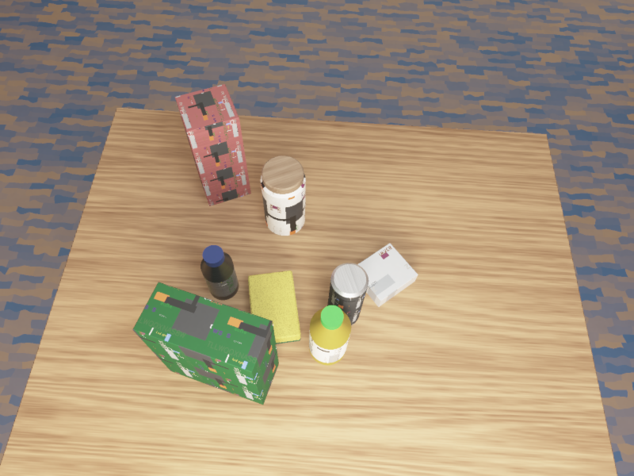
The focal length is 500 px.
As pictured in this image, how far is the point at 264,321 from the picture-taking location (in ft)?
1.961

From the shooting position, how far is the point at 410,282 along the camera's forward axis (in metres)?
0.830

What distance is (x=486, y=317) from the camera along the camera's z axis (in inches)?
32.22

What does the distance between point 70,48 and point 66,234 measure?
98.4 cm

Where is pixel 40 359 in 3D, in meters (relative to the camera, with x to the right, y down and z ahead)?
(-0.422, 0.185, 0.766)

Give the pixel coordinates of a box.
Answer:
[210, 342]

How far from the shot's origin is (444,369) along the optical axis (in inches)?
30.56

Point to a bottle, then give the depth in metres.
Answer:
(329, 335), 0.677 metres

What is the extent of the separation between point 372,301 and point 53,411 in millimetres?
505

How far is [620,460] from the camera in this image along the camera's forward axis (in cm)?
151.9

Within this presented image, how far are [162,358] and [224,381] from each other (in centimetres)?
9.1

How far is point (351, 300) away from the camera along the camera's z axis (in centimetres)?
69.8

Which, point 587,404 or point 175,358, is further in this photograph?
point 587,404

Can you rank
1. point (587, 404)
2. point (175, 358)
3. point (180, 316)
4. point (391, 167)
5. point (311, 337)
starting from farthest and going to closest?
1. point (391, 167)
2. point (587, 404)
3. point (311, 337)
4. point (175, 358)
5. point (180, 316)

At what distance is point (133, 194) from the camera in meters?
0.913

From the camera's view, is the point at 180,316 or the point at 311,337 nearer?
the point at 180,316

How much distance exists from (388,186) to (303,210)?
191 mm

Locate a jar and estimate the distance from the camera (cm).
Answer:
(284, 194), 76.9 cm

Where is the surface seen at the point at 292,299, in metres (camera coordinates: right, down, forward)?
(-0.038, 0.097, 0.793)

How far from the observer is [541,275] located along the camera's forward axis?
33.75 inches
